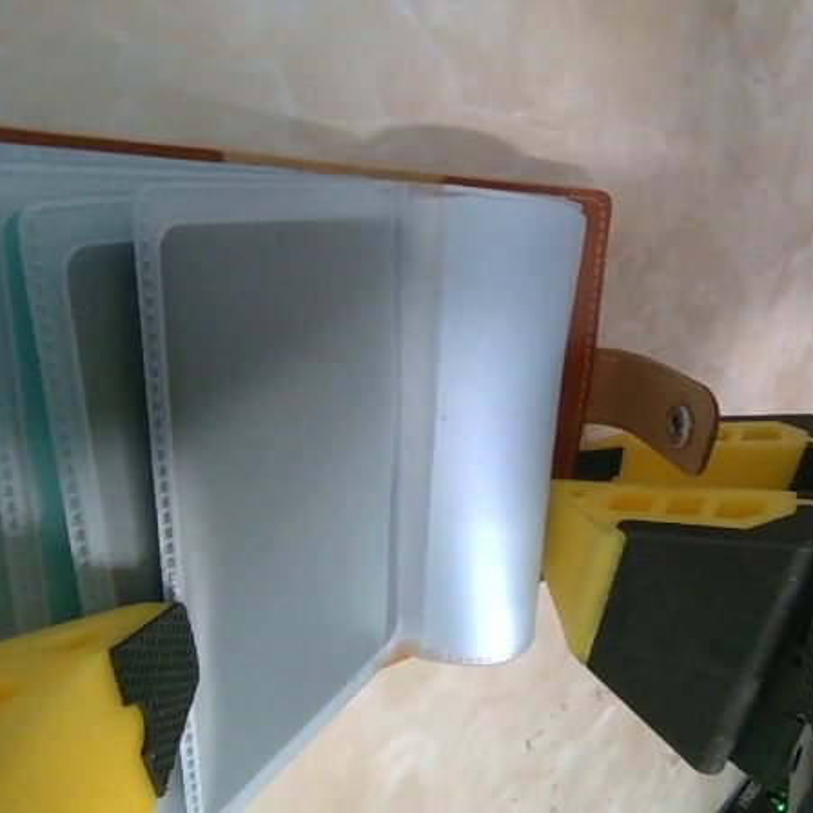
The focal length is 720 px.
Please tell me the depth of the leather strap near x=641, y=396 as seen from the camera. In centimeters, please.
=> about 17.7 centimeters
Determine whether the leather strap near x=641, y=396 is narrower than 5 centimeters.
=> yes
